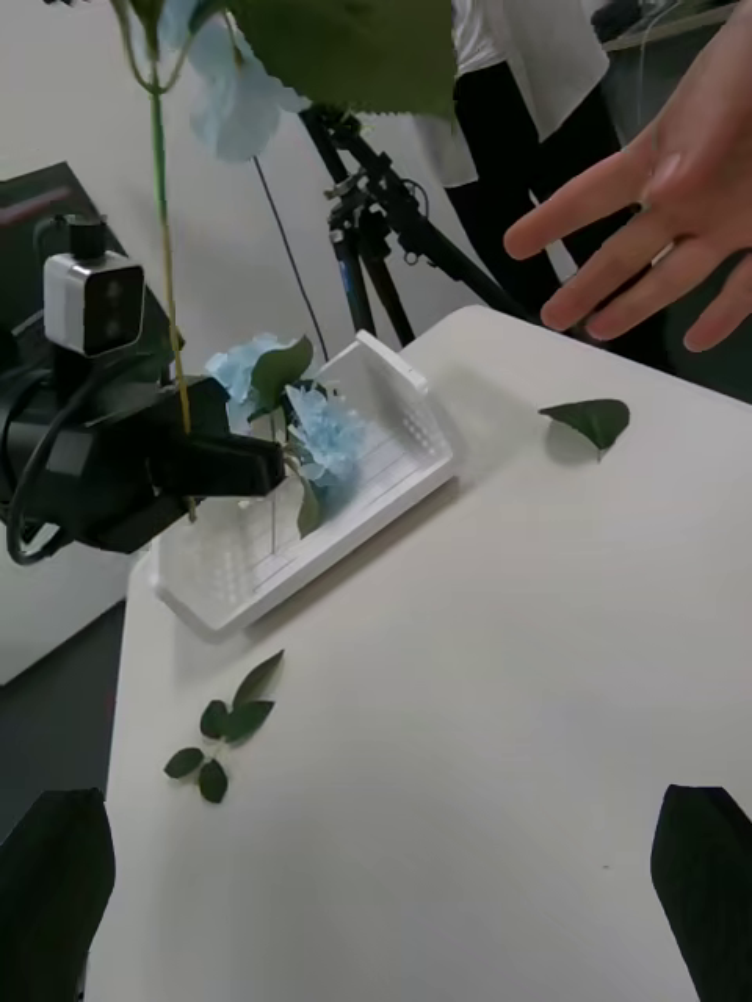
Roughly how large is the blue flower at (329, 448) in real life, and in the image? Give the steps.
Physical span ≈ 10.9 cm
Opposite edges: (325, 396), (333, 484)
Span in pixels = √((333 − 325)² + (484 − 396)²) = 88 px
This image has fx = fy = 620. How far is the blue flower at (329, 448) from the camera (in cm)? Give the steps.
Distance = focal length × physical span / span in pixels = 620 × 10.9 / 88 = 76.8 cm
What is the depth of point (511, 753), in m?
0.426
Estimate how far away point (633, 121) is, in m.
2.240
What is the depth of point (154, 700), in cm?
72.3
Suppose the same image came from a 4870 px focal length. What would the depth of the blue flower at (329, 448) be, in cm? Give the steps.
Distance = focal length × physical span / span in pixels = 4870 × 10.9 / 88 = 603.2 cm
